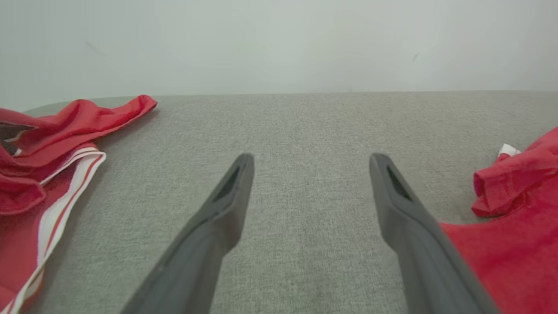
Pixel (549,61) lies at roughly 51.3 centimeters from the camera.
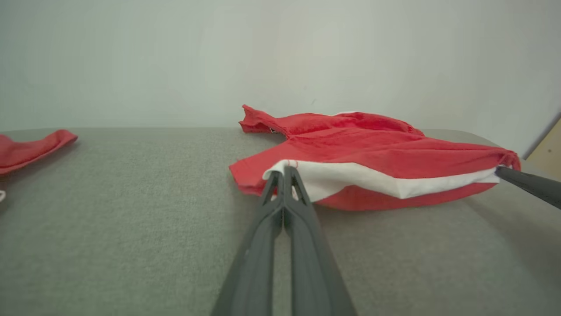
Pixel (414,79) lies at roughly 56.3 centimeters from the camera.
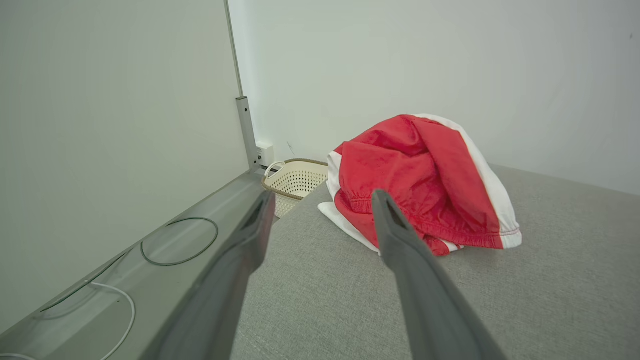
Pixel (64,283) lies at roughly 51.0 centimeters from the camera.
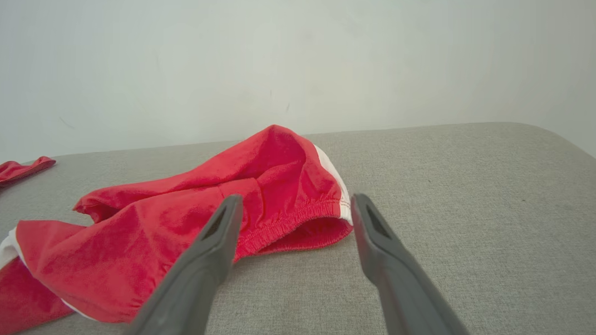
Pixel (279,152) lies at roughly 26.6 centimeters from the camera.
